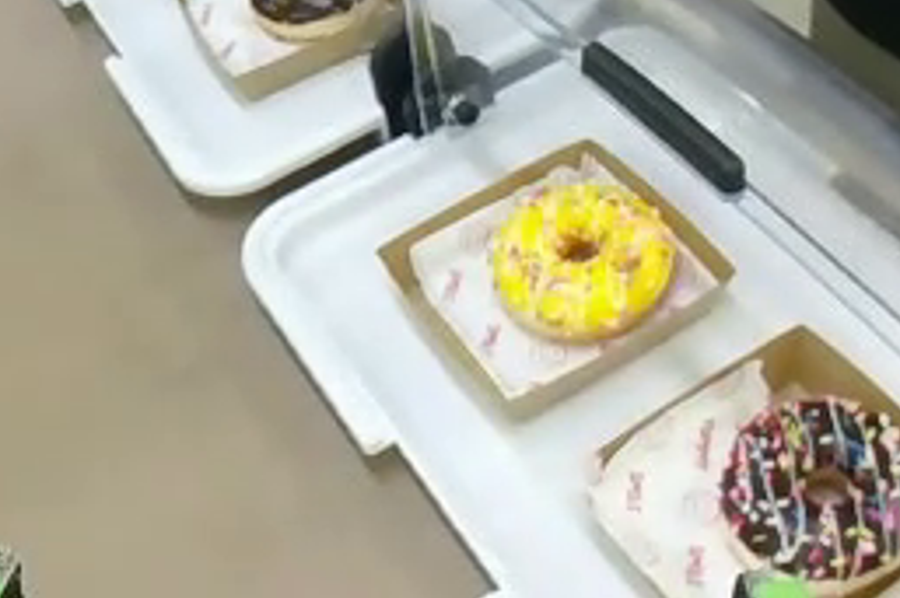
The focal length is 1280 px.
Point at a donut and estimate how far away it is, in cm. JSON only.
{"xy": [579, 253], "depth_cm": 67.3}
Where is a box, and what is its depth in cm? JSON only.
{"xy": [611, 354], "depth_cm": 62.6}
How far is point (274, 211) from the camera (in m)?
0.728
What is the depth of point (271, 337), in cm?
70.1
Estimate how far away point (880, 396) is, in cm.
54.5
